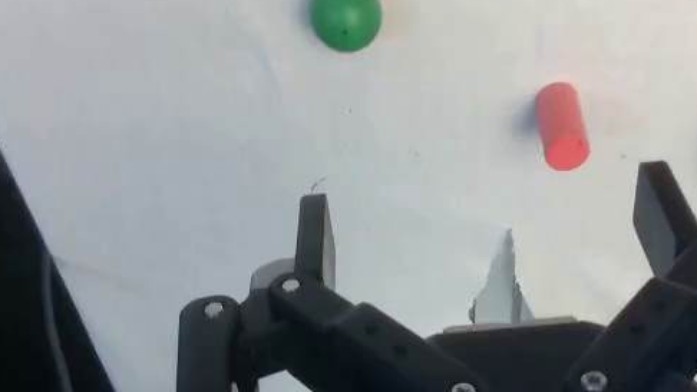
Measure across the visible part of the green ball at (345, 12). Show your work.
Actual size ~ 4.1 cm
Edges: (311, 12), (380, 12)
Size in pixels = 380 - 311 = 69 px
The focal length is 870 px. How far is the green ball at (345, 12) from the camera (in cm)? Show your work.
Depth = focal length * actual size / size in pixels = 870 * 4.1 / 69 = 51.7 cm
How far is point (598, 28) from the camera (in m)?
0.559
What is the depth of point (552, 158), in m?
0.562
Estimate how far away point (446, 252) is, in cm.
70.5
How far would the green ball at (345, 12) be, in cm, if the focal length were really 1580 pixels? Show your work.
Depth = focal length * actual size / size in pixels = 1580 * 4.1 / 69 = 93.9 cm
